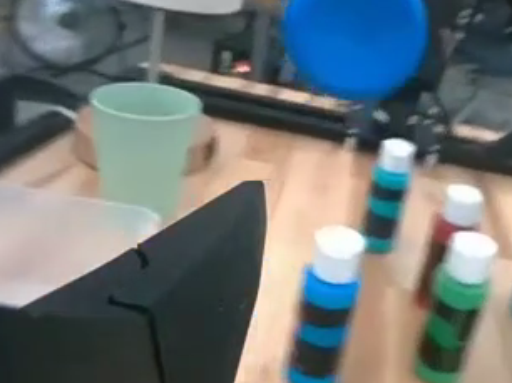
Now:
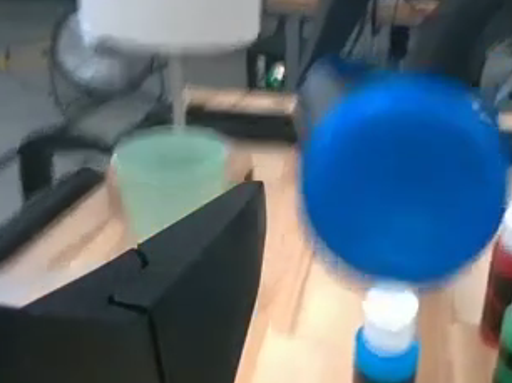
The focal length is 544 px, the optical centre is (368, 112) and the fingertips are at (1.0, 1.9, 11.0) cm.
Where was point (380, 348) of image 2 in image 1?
[325, 274]
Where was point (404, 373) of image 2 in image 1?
[344, 302]
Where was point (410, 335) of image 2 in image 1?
[353, 269]
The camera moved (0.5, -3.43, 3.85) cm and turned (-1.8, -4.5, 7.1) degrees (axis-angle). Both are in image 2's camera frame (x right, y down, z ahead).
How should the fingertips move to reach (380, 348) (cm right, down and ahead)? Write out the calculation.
In image 1: (325, 274)
Lens distortion: small
Corrected for the turn = (325, 274) rotated by (1.8, 4.5, -7.1) degrees = (387, 257)
Disparity in y = 257 − 348 = -91 px
Pixels from centre = 257 − 112 = 145 px
Depth = (focal length × move down − pixels from centre × move ahead) / disparity = (544 × (-3.43) − 145 × 3.85) / (-91) = (-1865.92 − 558.25) / (-91) = -2424.17 / (-91) = 26.6 cm
Right of the camera = (x − centre x) × depth / focal length = (380 − 368) × 26.6 / 544 = 0.6 cm
Down from the camera = (y − centre y) × depth / focal length = (348 − 112) × 26.6 / 544 = 11.5 cm
Offset = (right, down, depth) − fingertips = (0.6, 11.5, 26.6) − (1.0, 1.9, 11.0) = (-0.4, 9.6, 15.6) cm
Between the fingers? no
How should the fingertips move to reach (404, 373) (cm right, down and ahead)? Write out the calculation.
In image 1: (344, 302)
Lens distortion: small
Corrected for the turn = (344, 302) rotated by (1.8, 4.5, -7.1) degrees = (409, 282)
Disparity in y = 282 − 373 = -91 px
Pixels from centre = 282 − 112 = 170 px
Depth = (focal length × move down − pixels from centre × move ahead) / disparity = (544 × (-3.43) − 170 × 3.85) / (-91) = (-1865.92 − 654.5) / (-91) = -2520.42 / (-91) = 27.7 cm
Right of the camera = (x − centre x) × depth / focal length = (404 − 368) × 27.7 / 544 = 1.8 cm
Down from the camera = (y − centre y) × depth / focal length = (373 − 112) × 27.7 / 544 = 13.3 cm
Offset = (right, down, depth) − fingertips = (1.8, 13.3, 27.7) − (1.0, 1.9, 11.0) = (0.8, 11.4, 16.7) cm
Between the fingers? no
